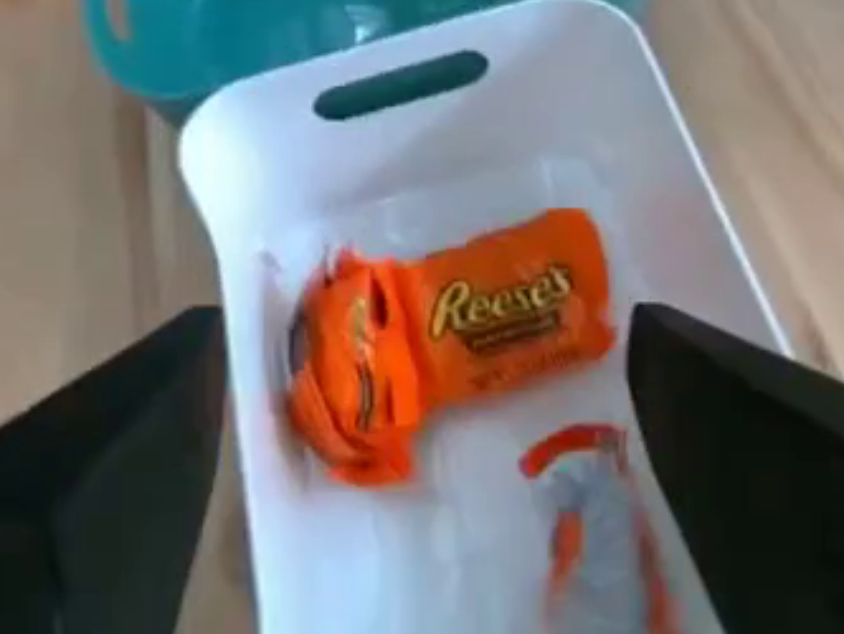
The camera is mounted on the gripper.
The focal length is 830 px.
Would the gripper still be short of the white tray at pixel (677, 176) after advancing 0.3 meters in the direction it points? Answer yes or no.

No

Exercise: find the lateral displacement from the fingertips to the white tray at pixel (677, 176).

0.076 meters right.

How far ahead of the fingertips, along the gripper's axis, is the orange candy at pixel (449, 338)?

0.129 meters ahead.

Relative to the gripper, how far over to the left or right is the orange candy at pixel (449, 338)?

Maybe 0.017 meters right.

